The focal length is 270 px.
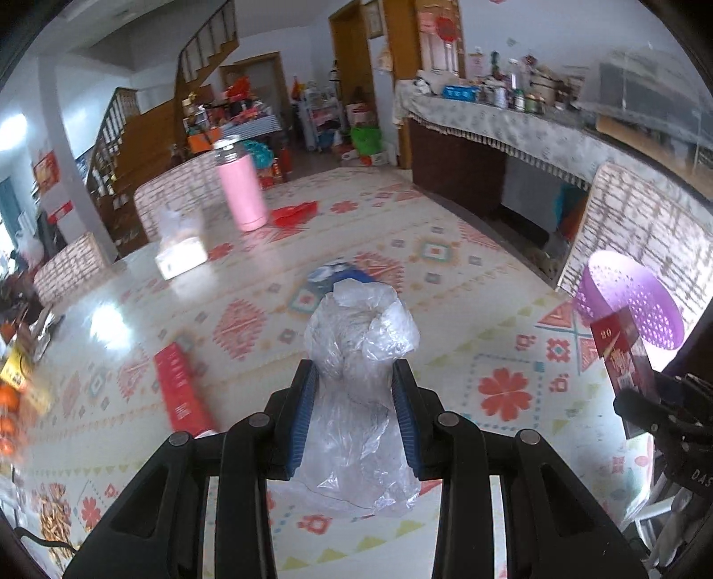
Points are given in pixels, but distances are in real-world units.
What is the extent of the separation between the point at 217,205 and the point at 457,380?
69.8 centimetres

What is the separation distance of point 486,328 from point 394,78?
280.0 centimetres

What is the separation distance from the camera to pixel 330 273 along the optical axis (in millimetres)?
321

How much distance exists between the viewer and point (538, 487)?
0.043 meters

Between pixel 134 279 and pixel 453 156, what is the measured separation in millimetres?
1549

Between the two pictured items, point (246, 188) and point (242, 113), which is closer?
point (246, 188)

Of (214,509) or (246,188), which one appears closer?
(214,509)

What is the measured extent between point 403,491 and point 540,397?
0.175 meters

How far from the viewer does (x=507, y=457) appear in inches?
2.38

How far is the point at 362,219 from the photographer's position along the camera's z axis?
460mm

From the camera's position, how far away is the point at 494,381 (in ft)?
0.731

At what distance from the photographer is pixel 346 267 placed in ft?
1.073

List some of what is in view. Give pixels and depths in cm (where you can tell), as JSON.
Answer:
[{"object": "pink bottle", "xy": [241, 187], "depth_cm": 42.9}, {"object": "red wrapper", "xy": [294, 214], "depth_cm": 47.7}, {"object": "covered sideboard", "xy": [513, 120], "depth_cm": 80.5}, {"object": "long red box", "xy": [181, 388], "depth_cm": 23.1}, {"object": "patterned table", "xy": [446, 276], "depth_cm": 33.1}, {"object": "crumpled clear plastic bag", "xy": [361, 339]}]

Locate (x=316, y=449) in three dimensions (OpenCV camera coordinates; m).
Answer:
(-0.018, 0.070, 0.111)

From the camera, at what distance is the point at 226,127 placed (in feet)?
7.207

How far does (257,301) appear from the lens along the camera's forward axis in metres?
0.347

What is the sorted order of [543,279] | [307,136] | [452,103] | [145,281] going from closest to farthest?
[543,279] < [145,281] < [452,103] < [307,136]

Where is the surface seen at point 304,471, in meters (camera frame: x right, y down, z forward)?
(-0.023, 0.081, 0.106)
